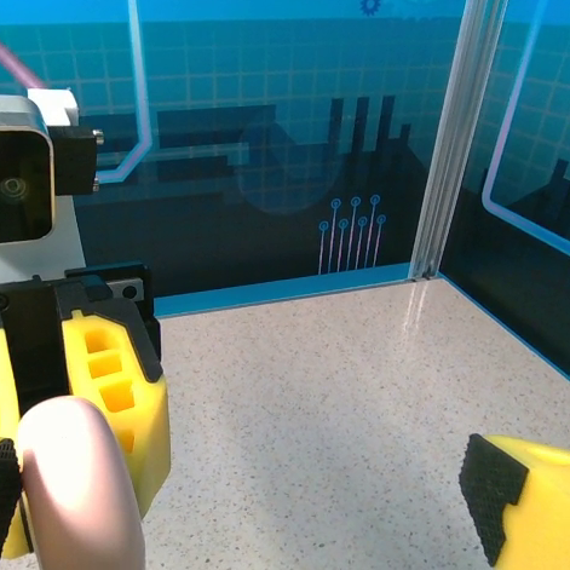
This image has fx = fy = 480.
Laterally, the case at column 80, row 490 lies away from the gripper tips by 3 cm to the left.
